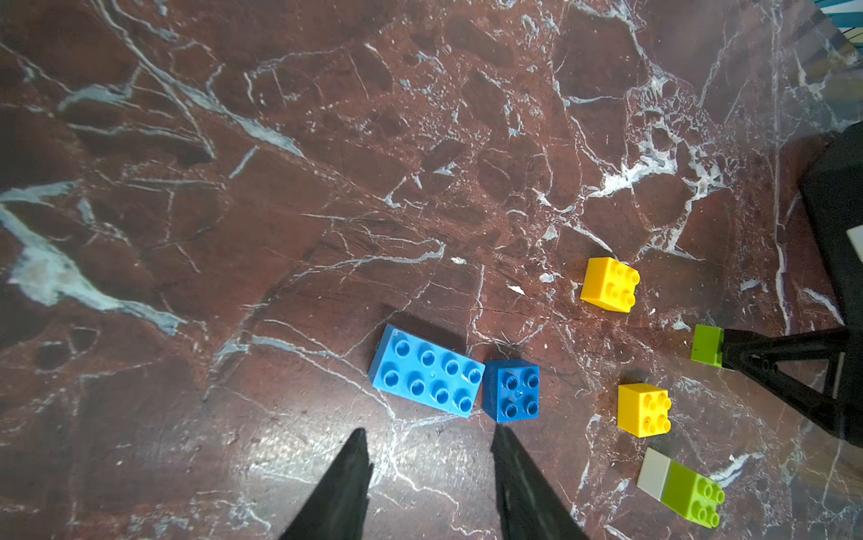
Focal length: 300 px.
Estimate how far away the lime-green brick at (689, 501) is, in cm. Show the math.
True span ≈ 3.2 cm
Edges: (682, 516), (703, 476)
Span in the image = √((703 − 682)² + (516 − 476)²) = 45 px
Depth = focal length × true span ÷ span in the image = 300 × 3.2 ÷ 45 = 21.3 cm
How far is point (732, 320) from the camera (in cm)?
30.4
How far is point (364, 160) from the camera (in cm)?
18.3
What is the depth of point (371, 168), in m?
0.184
